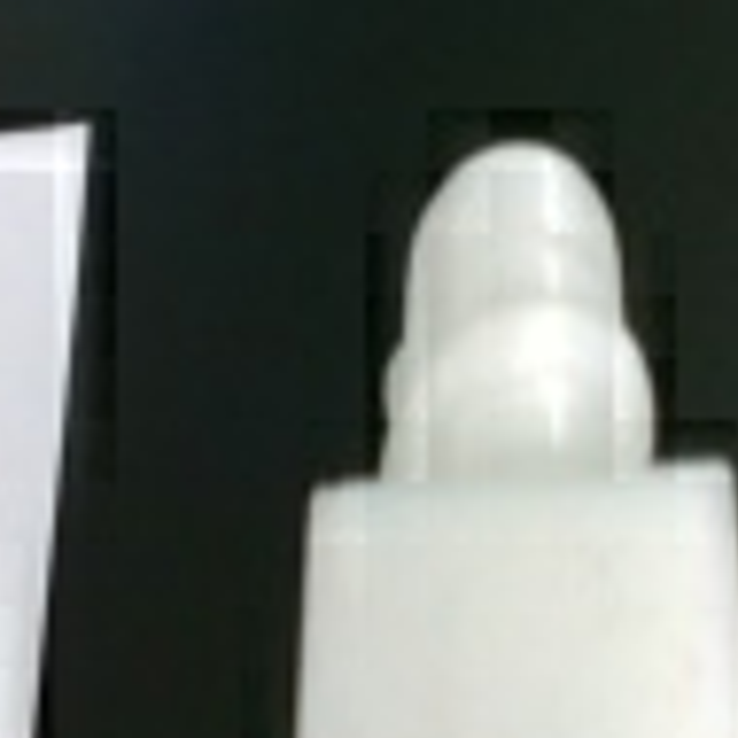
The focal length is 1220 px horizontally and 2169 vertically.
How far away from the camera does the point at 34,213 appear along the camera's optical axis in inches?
9.68

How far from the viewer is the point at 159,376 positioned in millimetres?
228

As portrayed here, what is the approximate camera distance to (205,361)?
0.752 ft

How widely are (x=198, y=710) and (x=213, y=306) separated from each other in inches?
1.99

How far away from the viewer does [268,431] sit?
22.2 centimetres

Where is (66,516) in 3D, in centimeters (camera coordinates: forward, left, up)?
(21.7, 5.3, -1.5)

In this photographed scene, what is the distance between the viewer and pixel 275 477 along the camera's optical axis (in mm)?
218

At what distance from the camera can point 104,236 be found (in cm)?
24.3

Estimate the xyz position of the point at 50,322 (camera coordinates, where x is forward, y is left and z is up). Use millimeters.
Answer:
(235, 60, 5)

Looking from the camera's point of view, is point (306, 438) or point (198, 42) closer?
point (306, 438)

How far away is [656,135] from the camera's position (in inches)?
9.60

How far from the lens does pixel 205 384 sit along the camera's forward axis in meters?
0.23

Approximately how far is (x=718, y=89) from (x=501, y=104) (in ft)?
0.14

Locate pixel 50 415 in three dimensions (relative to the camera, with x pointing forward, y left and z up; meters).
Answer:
(0.226, 0.057, -0.005)

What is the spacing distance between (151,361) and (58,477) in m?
0.02

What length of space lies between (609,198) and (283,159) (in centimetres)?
6.5

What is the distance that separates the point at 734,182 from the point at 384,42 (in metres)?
0.07

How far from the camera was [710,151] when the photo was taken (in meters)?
0.24

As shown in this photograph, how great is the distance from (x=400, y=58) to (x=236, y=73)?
3.4 centimetres
